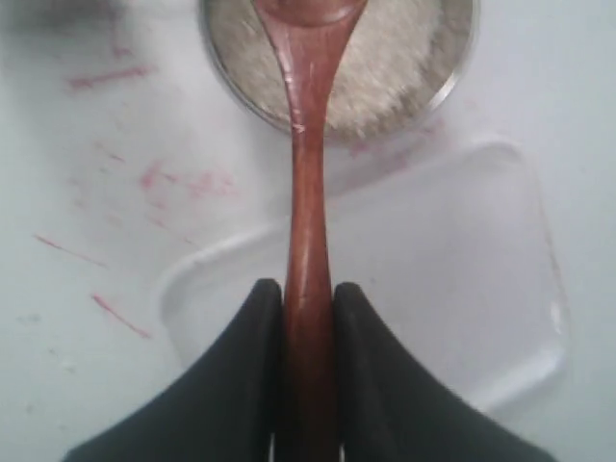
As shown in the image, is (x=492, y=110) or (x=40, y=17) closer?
(x=40, y=17)

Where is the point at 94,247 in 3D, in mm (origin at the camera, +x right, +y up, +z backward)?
(-114, -20, -258)

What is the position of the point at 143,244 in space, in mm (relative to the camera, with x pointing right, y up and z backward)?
(-91, -20, -265)

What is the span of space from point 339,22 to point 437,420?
9.2 cm

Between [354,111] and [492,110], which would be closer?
[354,111]

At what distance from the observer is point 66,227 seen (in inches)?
9.98

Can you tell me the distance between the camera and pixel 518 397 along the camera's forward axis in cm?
34.2

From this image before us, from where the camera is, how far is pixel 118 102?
0.260 metres

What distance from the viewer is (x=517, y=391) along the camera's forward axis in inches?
13.44

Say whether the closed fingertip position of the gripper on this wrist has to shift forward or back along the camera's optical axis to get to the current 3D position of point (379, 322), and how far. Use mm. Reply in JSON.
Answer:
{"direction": "back", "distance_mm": 23}

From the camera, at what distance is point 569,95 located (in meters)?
0.341

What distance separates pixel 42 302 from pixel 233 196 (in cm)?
11.4

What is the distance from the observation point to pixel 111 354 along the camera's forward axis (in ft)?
0.856

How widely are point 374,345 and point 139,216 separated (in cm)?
20.6

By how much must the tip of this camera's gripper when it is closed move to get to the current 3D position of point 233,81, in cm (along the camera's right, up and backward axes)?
(-3.5, 9.5, -11.3)

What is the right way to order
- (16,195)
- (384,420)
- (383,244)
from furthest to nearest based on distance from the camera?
1. (383,244)
2. (16,195)
3. (384,420)

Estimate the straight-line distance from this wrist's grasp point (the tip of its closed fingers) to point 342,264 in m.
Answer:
0.179

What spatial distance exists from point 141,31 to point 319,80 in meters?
0.188

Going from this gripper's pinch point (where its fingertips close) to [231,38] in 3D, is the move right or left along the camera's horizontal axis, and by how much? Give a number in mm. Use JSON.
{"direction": "left", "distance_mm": 36}

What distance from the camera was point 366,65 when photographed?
254 millimetres

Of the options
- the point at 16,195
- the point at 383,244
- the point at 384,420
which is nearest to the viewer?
the point at 384,420

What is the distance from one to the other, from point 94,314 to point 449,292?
0.719ft

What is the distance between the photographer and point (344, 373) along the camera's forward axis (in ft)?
0.298

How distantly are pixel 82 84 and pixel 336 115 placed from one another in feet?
0.448

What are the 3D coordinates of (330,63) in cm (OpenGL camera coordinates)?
(0.6, 3.6, -11.6)

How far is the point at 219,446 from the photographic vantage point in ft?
0.192

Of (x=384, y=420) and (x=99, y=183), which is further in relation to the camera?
(x=99, y=183)
